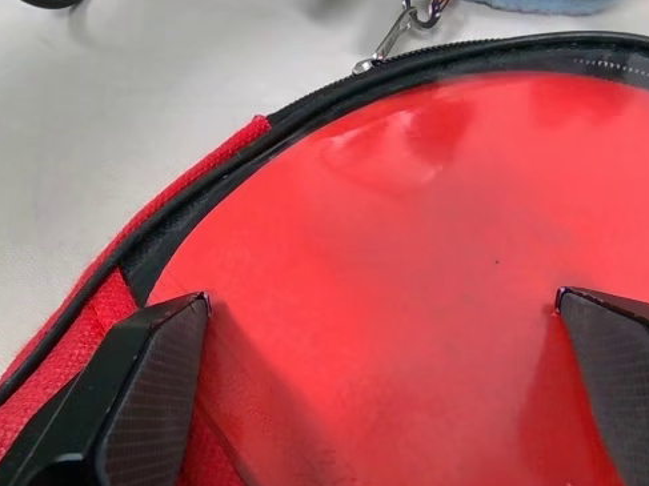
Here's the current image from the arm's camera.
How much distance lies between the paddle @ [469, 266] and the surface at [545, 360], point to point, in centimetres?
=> 2.4 centimetres.
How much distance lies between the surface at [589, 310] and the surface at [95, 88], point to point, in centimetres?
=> 14.2 centimetres.
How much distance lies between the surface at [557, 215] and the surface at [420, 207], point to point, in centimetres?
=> 3.0 centimetres.
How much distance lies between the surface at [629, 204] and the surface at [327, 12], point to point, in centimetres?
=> 10.0 centimetres.
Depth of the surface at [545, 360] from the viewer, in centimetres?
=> 10.0 centimetres.
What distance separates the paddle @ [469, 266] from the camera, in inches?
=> 4.3 inches.
